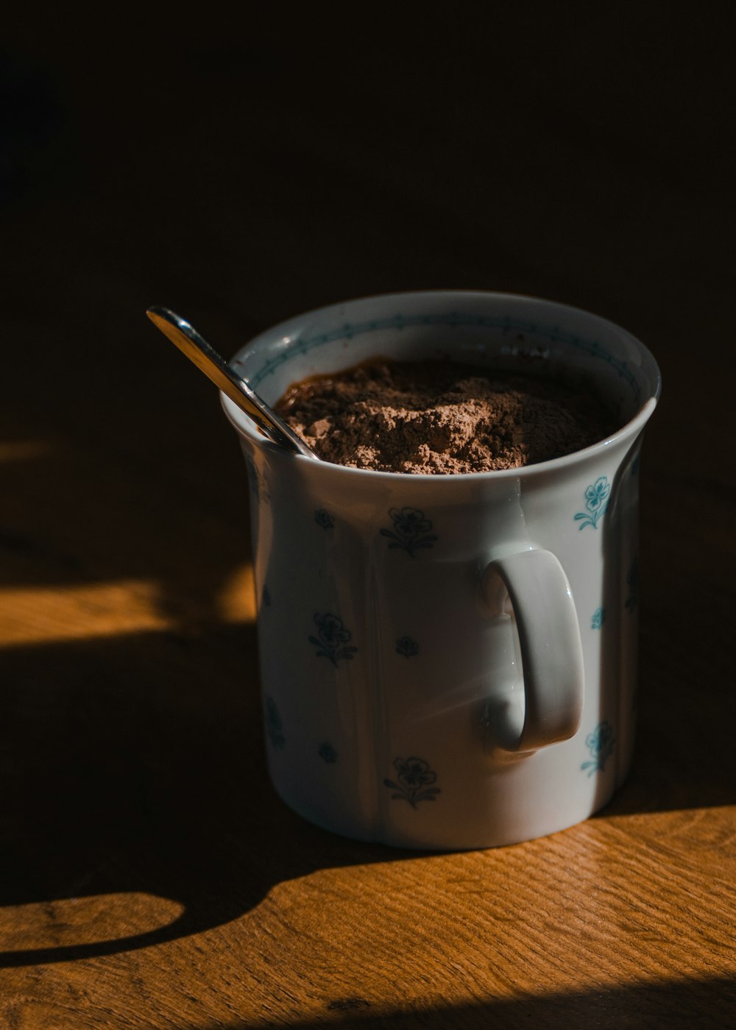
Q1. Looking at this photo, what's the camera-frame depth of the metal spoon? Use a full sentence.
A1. Seen from the camera, the metal spoon lies at a depth of 411 mm.

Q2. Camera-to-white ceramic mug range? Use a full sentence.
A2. In camera coordinates, the white ceramic mug has a depth of 406 mm.

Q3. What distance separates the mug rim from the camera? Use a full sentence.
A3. The distance from the camera to the mug rim is 391 mm.

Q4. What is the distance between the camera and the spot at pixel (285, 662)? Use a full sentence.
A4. From the viewpoint of this photo, the spot at pixel (285, 662) is 433 mm away.

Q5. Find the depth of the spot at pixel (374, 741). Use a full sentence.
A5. From where the picture was taken, the spot at pixel (374, 741) is about 427 mm away.

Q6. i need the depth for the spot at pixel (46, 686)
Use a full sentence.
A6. The scene depth at the spot at pixel (46, 686) is 489 mm.

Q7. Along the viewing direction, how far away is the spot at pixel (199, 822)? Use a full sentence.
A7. The estimated depth of the spot at pixel (199, 822) from the camera is 446 mm.

